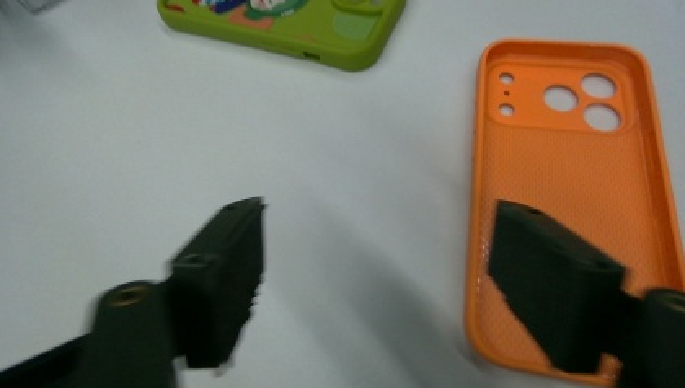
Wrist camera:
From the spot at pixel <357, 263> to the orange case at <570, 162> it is 106 millimetres.
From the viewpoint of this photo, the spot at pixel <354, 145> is 179 millimetres away.
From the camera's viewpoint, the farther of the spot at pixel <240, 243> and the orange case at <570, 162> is the orange case at <570, 162>.
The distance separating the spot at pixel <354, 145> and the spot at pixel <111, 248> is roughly 130 millimetres.
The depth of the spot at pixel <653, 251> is 139 millimetres.
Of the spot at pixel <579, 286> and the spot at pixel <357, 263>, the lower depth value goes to the spot at pixel <579, 286>.
